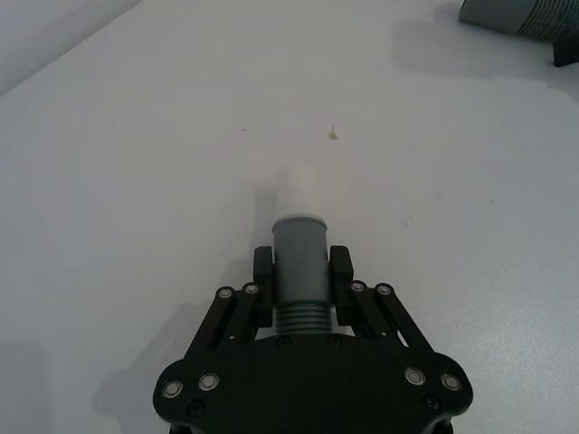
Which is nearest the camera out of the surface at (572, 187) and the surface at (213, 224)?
The surface at (213, 224)

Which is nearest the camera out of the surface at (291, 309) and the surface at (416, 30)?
The surface at (291, 309)

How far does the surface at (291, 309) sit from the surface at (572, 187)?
19.6cm

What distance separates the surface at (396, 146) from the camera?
20.8cm

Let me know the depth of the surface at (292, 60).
22.5cm

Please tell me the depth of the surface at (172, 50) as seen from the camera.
23.3cm

